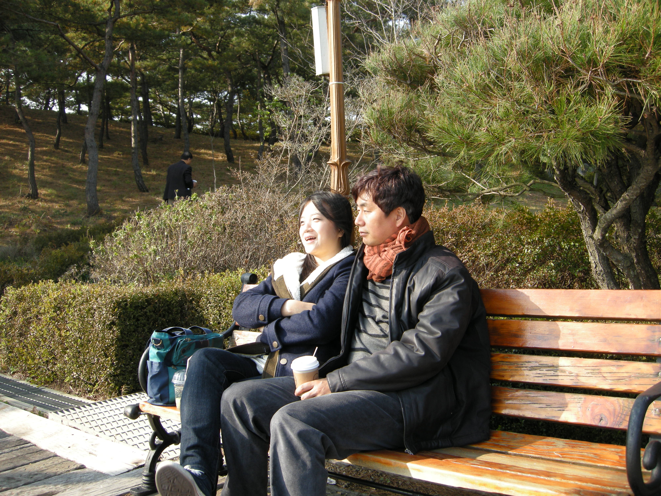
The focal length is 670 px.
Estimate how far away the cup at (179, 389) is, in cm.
265.0
